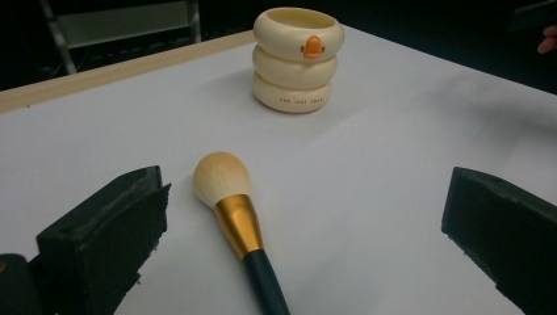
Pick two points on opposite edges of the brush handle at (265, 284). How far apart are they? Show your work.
Real size ~ 1.5 cm
Opposite edges: (254, 289), (276, 280)
Size in pixels = sqrt((276 - 254)**2 + (289 - 280)**2) = 24 px
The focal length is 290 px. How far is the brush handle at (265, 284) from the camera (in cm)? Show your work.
Distance = focal length * real size / size in pixels = 290 * 1.5 / 24 = 18.1 cm
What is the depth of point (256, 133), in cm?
31.6
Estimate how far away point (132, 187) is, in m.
0.070
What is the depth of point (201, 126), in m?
0.315
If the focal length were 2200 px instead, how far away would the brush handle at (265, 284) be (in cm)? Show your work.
Distance = focal length * real size / size in pixels = 2200 * 1.5 / 24 = 137.5 cm
